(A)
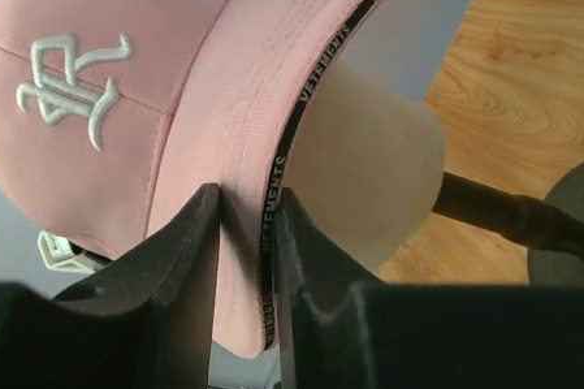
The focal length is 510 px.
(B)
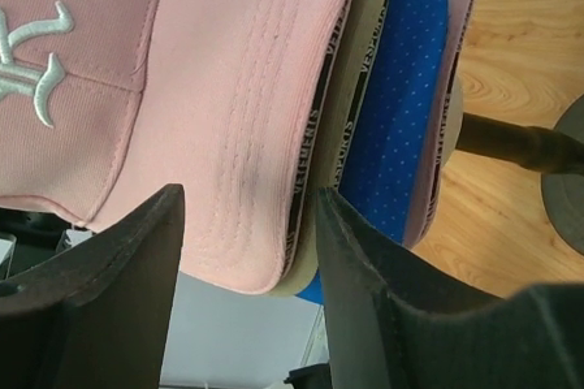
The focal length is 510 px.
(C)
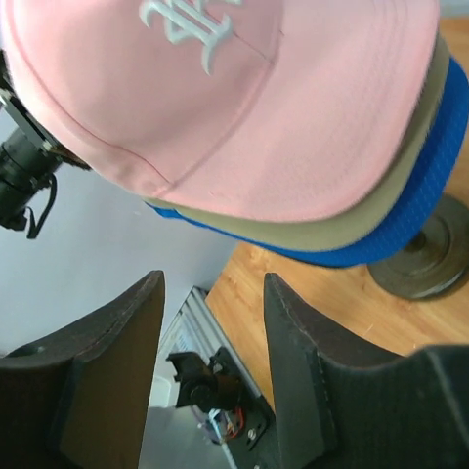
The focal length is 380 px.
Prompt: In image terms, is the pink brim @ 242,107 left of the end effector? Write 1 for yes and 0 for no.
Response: 0

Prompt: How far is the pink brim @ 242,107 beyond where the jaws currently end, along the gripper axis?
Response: 100 millimetres

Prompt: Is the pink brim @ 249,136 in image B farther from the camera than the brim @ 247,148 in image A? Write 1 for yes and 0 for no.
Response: 1

